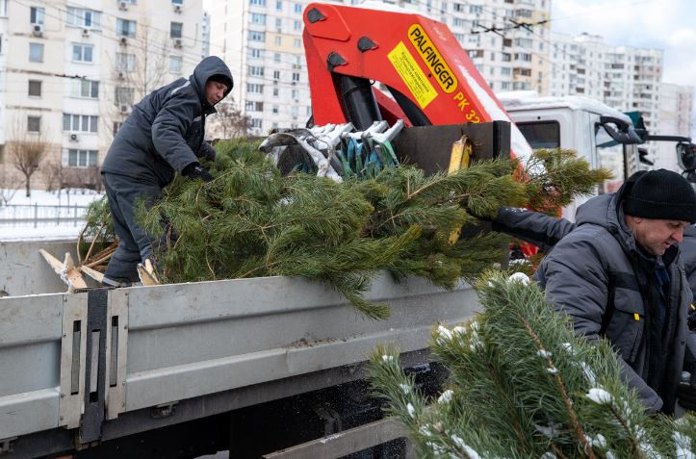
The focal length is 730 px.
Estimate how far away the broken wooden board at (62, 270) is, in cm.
369.5
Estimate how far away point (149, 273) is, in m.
3.082
